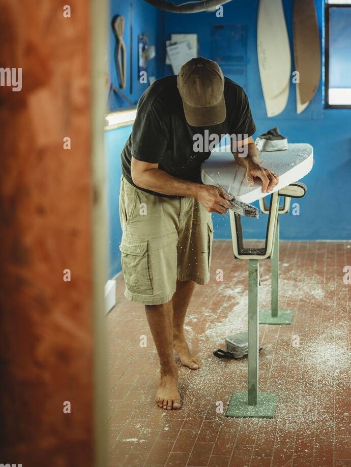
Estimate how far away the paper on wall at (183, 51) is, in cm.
608.6
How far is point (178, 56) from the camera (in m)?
6.11
